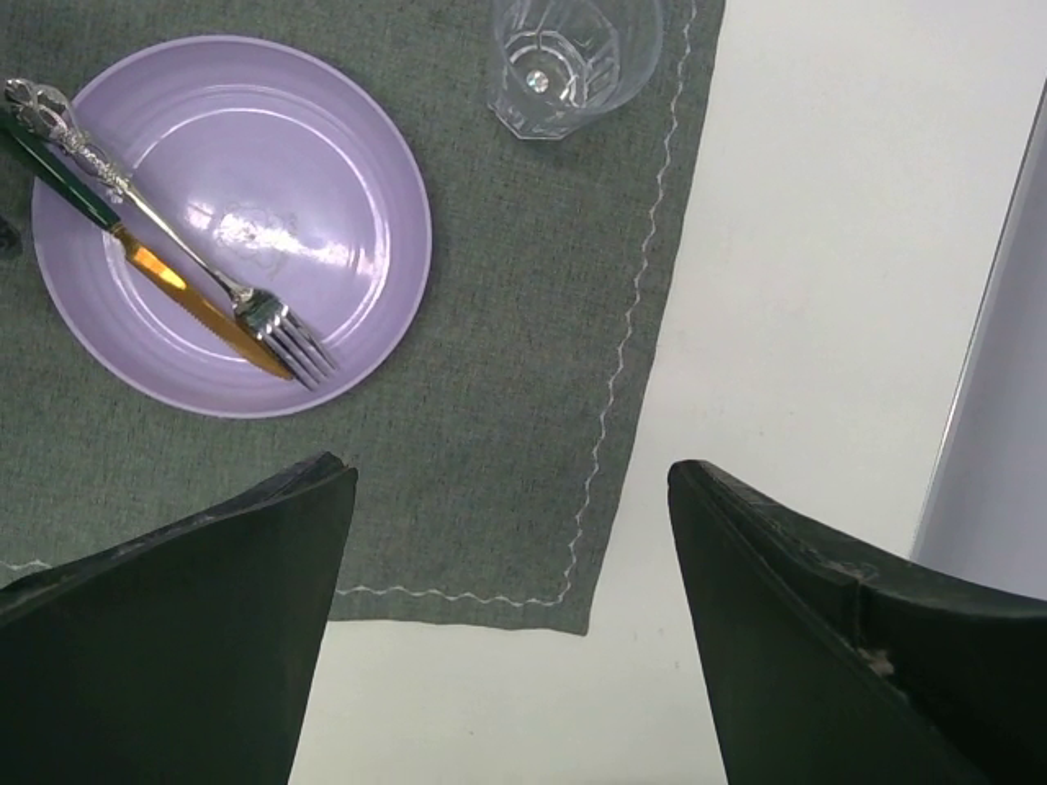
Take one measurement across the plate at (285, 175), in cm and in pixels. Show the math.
True span ≈ 19.8 cm
Edge pixels: (157, 397), (314, 57)
Span in the image = √((314 − 157)² + (397 − 57)²) = 374 px
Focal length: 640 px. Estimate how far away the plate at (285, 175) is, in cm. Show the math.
Depth = focal length × true span ÷ span in the image = 640 × 19.8 ÷ 374 = 33.9 cm
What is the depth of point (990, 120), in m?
0.453
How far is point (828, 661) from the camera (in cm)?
7.4
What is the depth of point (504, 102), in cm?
35.4
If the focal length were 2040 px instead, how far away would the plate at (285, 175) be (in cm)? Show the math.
Depth = focal length × true span ÷ span in the image = 2040 × 19.8 ÷ 374 = 108.0 cm
